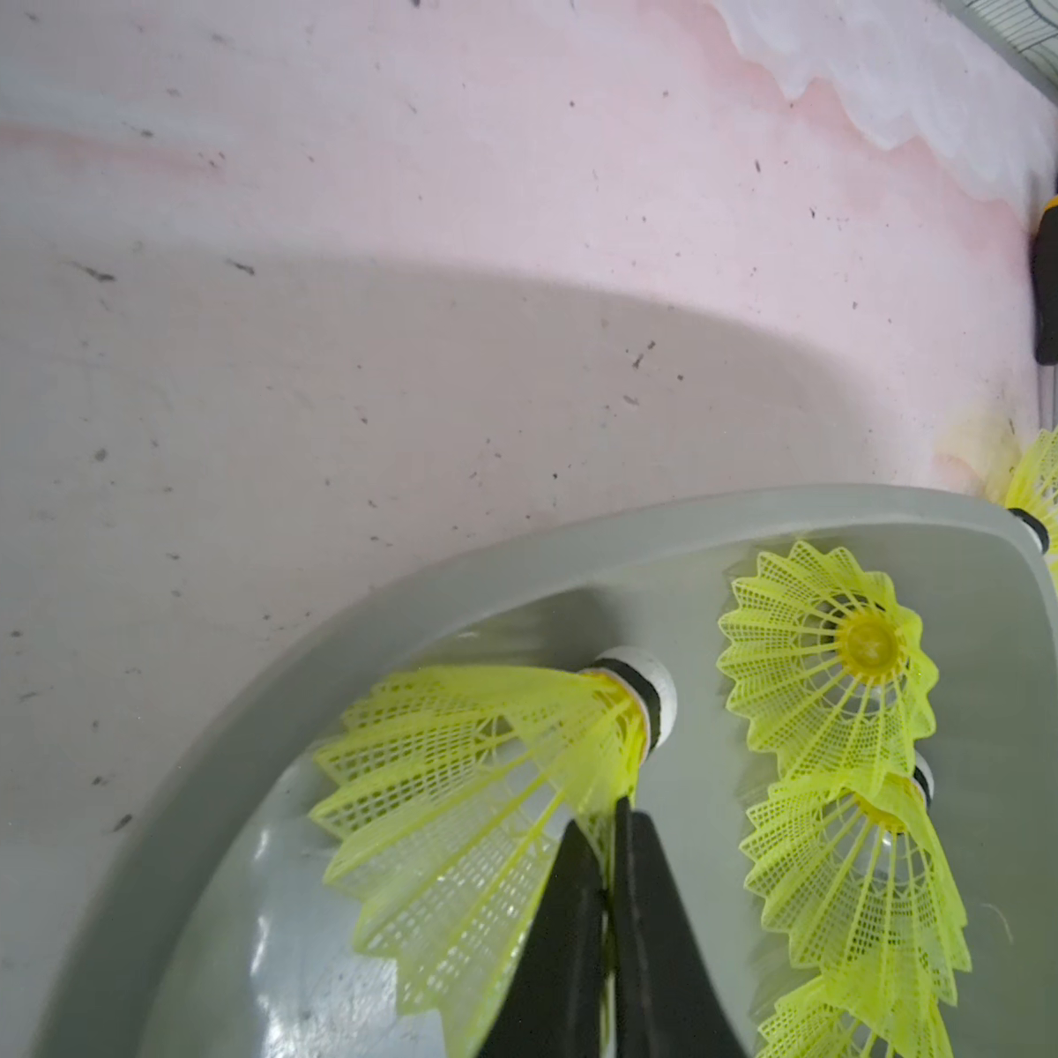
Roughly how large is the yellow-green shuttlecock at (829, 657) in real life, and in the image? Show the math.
Physical span ≈ 6.3 cm
Edge pixels: (809, 774), (848, 552)
Span in the image = √((848 − 809)² + (774 − 552)²) = 225 px
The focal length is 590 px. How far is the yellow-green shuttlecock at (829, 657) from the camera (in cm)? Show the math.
Depth = focal length × physical span ÷ span in the image = 590 × 6.3 ÷ 225 = 16.5 cm
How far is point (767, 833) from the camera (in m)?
0.191
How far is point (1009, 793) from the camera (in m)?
0.205
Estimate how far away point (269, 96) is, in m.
0.120
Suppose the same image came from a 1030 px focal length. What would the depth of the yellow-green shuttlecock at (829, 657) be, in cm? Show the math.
Depth = focal length × physical span ÷ span in the image = 1030 × 6.3 ÷ 225 = 28.8 cm
